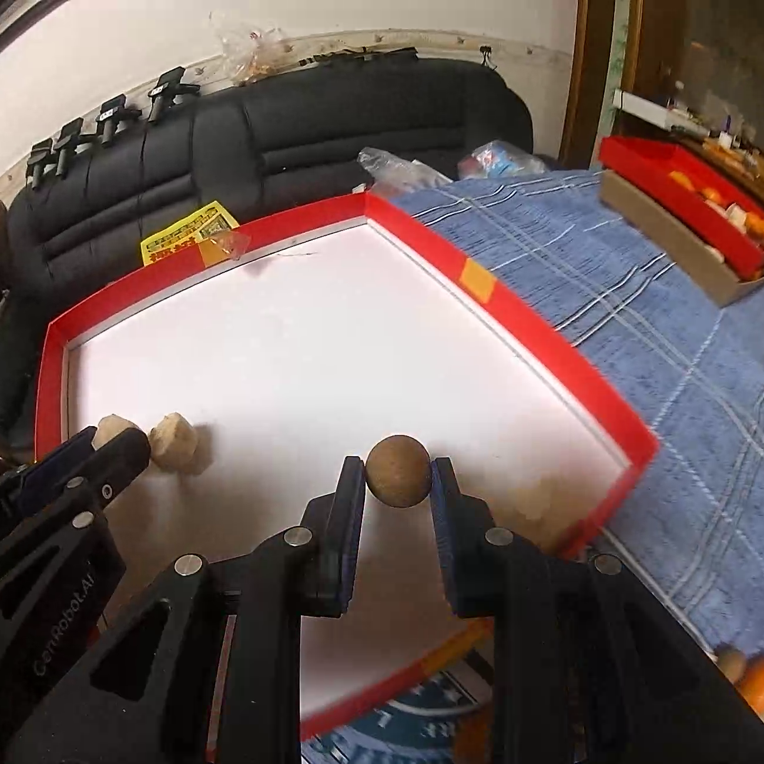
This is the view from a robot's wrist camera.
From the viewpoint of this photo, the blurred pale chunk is 146 mm away.
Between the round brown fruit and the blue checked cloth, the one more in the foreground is the round brown fruit.
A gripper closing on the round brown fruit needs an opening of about 21 mm.
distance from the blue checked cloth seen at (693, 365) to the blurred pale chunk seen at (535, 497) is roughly 173 mm
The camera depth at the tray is 182 mm.
